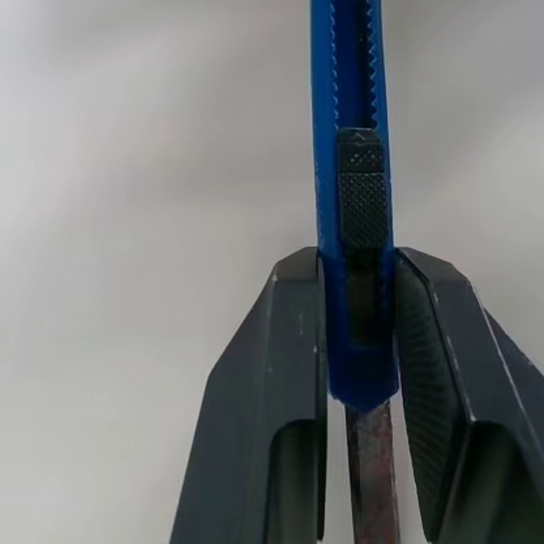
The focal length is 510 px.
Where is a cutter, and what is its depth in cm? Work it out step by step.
Position in the image: (348, 73)
Opposite edges: (315, 166), (389, 162)
Size in the image = sqrt((389 - 315)^2 + (166 - 162)^2) = 74 px
Real size ≈ 1.4 cm
Distance = focal length * real size / size in the image = 510 * 1.4 / 74 = 9.6 cm
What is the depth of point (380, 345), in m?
0.090
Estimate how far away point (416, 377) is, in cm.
7.4
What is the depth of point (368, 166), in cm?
9.2
